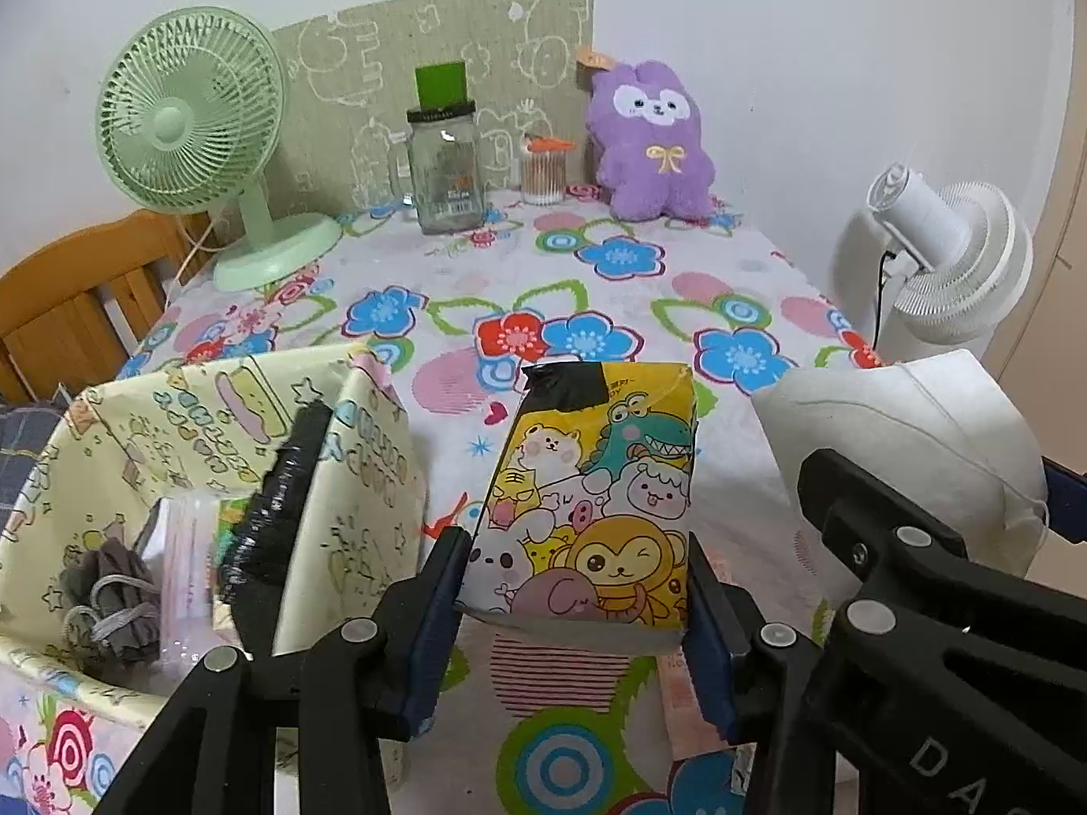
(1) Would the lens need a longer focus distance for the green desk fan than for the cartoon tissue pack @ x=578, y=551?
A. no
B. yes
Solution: B
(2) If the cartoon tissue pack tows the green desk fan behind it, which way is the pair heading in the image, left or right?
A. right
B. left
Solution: A
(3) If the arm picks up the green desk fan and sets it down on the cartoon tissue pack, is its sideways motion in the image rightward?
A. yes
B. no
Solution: A
